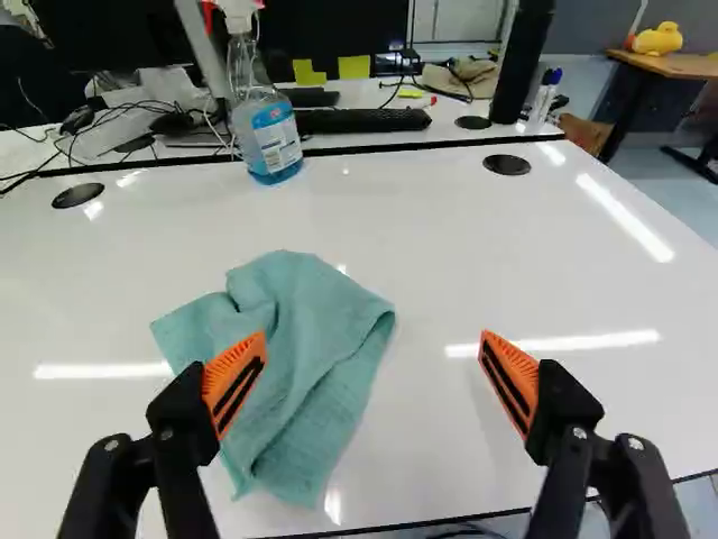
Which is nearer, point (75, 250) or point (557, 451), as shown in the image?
point (557, 451)

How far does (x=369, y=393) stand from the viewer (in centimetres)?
23.2

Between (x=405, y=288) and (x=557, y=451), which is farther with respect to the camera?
(x=405, y=288)

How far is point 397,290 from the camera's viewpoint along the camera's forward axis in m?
0.319

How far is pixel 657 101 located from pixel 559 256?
3.074 m

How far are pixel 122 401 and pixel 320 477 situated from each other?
194mm

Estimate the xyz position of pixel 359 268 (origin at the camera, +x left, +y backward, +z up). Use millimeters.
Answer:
(13, -343, 13)

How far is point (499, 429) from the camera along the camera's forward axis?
0.212m

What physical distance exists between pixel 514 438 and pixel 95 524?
24.2 centimetres

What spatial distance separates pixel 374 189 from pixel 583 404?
433mm

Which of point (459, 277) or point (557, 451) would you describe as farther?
point (459, 277)

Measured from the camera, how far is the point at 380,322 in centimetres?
27.6

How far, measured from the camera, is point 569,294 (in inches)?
12.06

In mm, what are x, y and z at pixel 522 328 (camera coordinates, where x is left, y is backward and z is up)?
(-160, -279, -52)

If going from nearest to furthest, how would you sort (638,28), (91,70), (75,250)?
(75,250) → (91,70) → (638,28)

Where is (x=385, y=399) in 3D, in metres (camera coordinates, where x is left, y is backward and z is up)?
(-0.013, -0.229, -0.103)

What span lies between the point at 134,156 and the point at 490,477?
2.703ft

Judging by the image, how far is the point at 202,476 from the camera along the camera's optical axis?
195 mm

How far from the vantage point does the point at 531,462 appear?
0.651ft

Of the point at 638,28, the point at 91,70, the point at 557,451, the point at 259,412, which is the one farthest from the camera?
the point at 638,28

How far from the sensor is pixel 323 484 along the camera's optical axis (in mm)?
190

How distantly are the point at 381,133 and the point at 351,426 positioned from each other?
0.641m

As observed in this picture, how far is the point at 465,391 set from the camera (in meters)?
0.233
